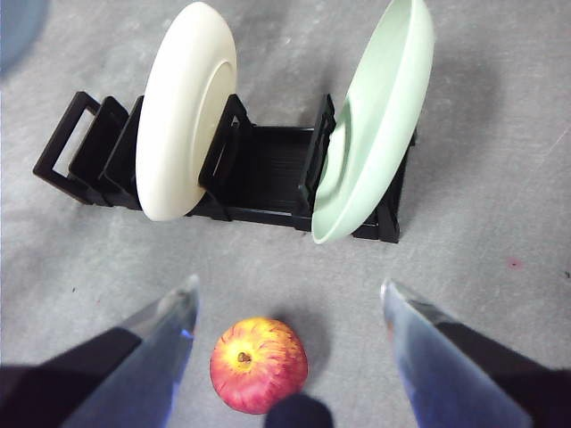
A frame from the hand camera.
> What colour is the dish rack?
The dish rack is black.
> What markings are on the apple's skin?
yellow streaks and patches on red
> Who is nearer to the camera, point [542, 307] or point [23, 223]?
point [542, 307]
> Give the depth of the apple at pixel [260, 364] relative to the camera. Report lengths in inches. Round it.
12
> Which is the closer of the two, the cream plate at pixel [183, 111] or point [266, 228]?
cream plate at pixel [183, 111]
> How far is it from the apple at pixel [260, 364] over to the cream plate at pixel [183, 111], in inches? Round it.
8
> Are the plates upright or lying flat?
The plates are standing upright.
